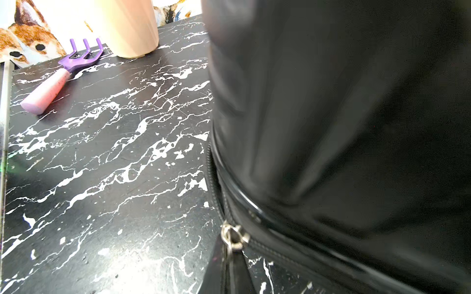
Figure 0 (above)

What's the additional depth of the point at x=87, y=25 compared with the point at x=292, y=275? about 26.6 cm
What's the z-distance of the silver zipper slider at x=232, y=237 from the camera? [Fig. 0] about 9.2 cm
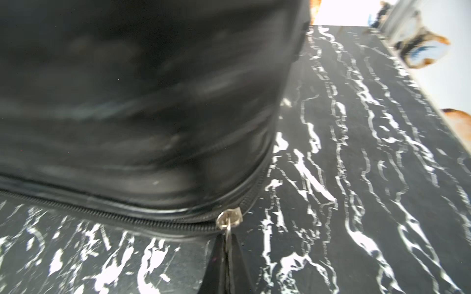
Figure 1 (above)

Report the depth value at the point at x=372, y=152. about 22.7 cm
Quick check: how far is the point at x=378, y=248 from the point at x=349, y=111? about 18.6 cm
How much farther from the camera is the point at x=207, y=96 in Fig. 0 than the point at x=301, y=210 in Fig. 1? 10.3 cm
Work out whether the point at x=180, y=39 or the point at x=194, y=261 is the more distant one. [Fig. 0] the point at x=180, y=39
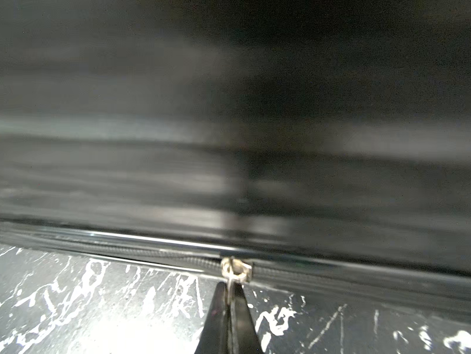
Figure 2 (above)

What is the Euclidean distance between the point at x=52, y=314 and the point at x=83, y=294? about 3.1 cm
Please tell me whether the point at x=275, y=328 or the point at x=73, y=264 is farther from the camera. the point at x=73, y=264
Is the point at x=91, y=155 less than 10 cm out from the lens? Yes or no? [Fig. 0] no
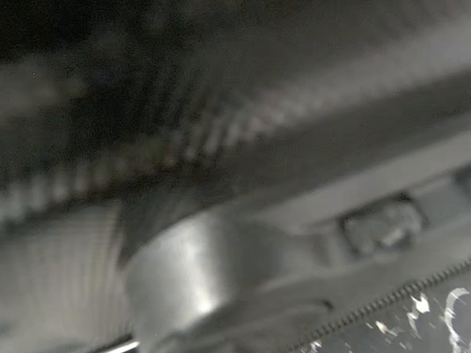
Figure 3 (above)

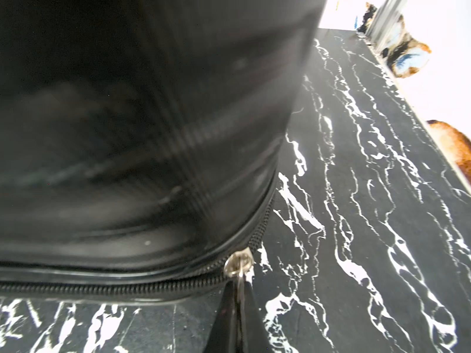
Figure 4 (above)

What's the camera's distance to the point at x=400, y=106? about 31.2 cm
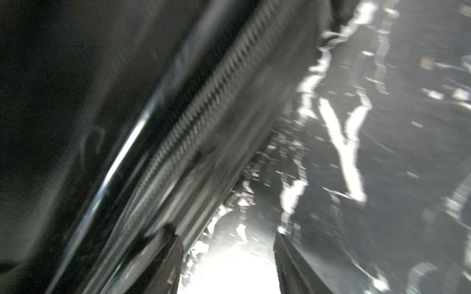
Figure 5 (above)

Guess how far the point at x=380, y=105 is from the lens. about 12.6 cm
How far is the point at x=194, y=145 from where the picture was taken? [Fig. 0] about 23.5 cm
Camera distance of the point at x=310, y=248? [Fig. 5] about 12.5 cm
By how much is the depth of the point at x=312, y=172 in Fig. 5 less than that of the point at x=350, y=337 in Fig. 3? 3.7 cm
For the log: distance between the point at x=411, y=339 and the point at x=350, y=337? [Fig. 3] about 3.5 cm
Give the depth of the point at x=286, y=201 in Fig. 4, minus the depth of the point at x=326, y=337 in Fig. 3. 4.7 cm
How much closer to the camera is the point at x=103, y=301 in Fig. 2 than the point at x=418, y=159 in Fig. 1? 3.7 cm
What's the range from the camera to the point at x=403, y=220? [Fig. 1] about 18.2 cm
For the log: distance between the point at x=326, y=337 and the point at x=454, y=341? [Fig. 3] about 7.4 cm
